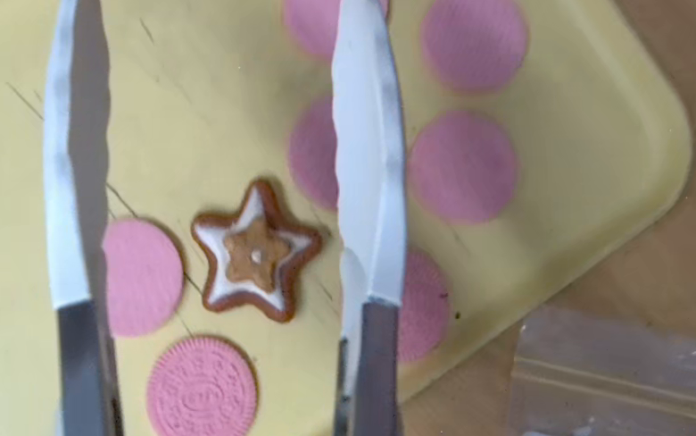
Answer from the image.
Does the camera see the point at (639, 14) at a greater distance than the point at (418, 289)?
A: Yes
B: No
Answer:
A
Does the point at (564, 321) lie beyond 20 inches of the camera?
A: No
B: Yes
Answer:
A
Quick check: how far is the point at (310, 46) from the point at (639, 14)?
A: 2.7 inches
B: 1.3 inches
C: 5.5 inches
Answer:
C
6.9 inches — is the point at (323, 147) closer than that to the camera?
A: No
B: Yes
Answer:
A
Is the point at (632, 107) less than 7 inches from the camera?
A: No
B: Yes
Answer:
A
